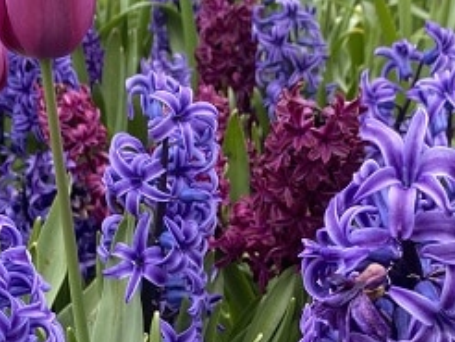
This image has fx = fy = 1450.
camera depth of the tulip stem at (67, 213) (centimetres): 53.6
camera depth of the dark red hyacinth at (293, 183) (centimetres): 61.7
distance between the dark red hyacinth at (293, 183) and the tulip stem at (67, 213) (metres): 0.119
